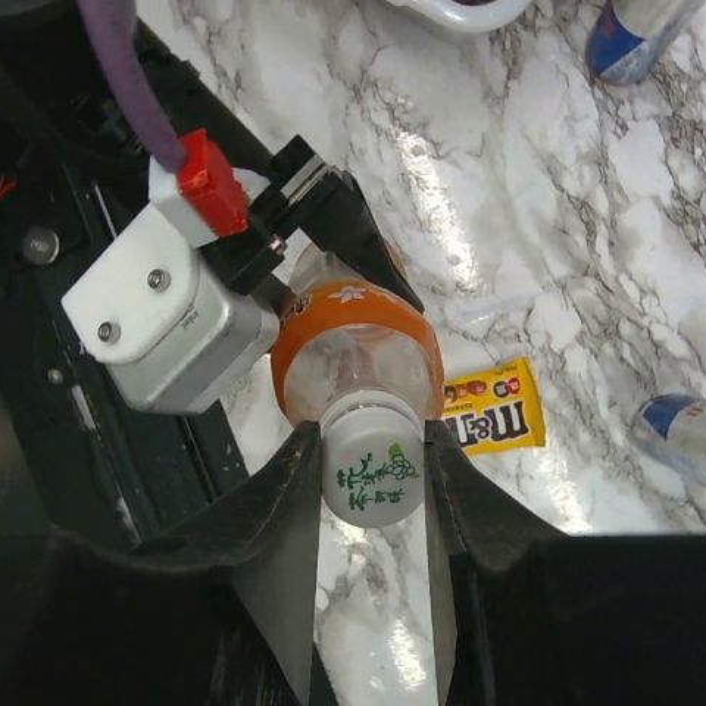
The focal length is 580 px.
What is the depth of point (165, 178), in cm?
12.5
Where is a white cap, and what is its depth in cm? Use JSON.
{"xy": [374, 437], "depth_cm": 13.9}
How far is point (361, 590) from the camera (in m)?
0.439
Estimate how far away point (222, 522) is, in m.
0.083
